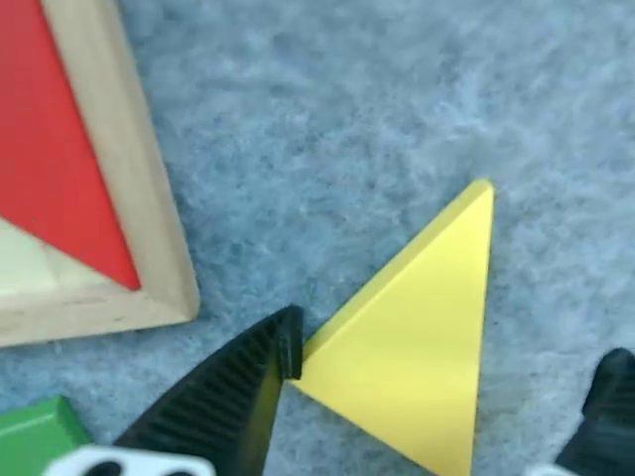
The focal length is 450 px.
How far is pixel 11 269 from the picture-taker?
9.9 cm

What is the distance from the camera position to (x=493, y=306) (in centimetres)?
11.4

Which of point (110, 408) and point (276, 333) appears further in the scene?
point (110, 408)

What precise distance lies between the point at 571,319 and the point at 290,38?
3.83 inches

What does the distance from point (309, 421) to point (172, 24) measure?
10.7 centimetres

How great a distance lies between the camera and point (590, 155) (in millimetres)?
98

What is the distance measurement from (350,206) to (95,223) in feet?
0.176

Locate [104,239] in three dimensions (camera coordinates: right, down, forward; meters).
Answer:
(-0.046, 0.000, 0.093)

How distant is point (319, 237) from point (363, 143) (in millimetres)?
24

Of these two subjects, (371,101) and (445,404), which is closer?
(371,101)

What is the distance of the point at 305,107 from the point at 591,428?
8.1 centimetres

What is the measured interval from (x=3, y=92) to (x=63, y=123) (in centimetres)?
1.1

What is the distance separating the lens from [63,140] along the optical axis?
0.278 ft

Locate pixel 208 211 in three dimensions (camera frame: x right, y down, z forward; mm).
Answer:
(-27, -6, 102)

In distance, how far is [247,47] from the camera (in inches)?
3.42

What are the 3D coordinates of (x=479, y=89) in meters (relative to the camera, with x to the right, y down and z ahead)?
(0.031, -0.030, 0.091)

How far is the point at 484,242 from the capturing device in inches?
3.81

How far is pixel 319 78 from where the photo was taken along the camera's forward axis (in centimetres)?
9.0

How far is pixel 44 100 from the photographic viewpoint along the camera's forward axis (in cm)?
8.1

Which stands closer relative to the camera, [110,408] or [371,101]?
[371,101]

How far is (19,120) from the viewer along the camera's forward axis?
3.25 inches
